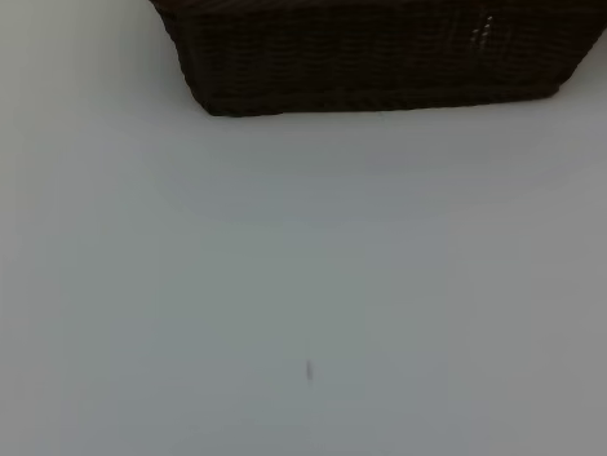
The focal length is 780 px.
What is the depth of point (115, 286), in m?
0.42
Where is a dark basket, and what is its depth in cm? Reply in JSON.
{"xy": [368, 52], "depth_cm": 44.5}
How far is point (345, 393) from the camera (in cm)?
38.0
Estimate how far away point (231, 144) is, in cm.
48.1
